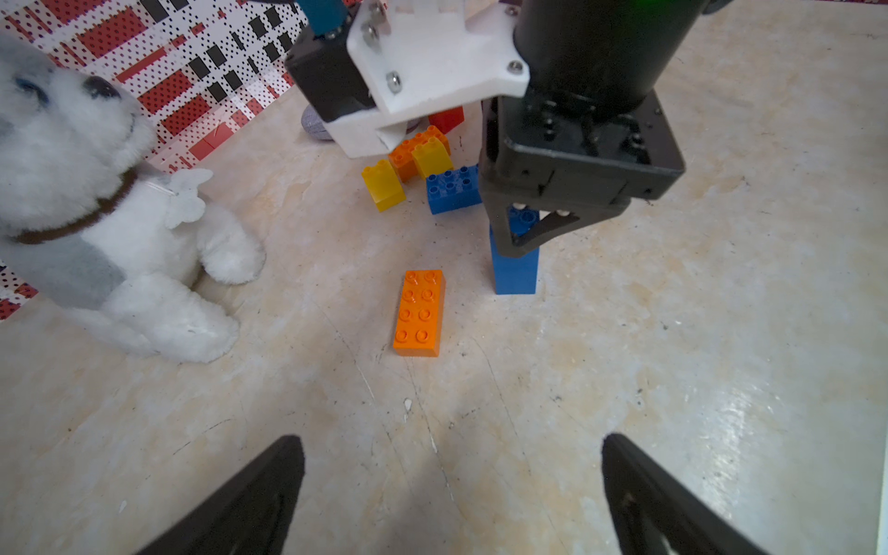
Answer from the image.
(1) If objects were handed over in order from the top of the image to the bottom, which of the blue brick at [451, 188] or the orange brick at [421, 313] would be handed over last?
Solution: The orange brick
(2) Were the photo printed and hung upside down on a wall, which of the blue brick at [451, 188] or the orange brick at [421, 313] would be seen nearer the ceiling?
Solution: The orange brick
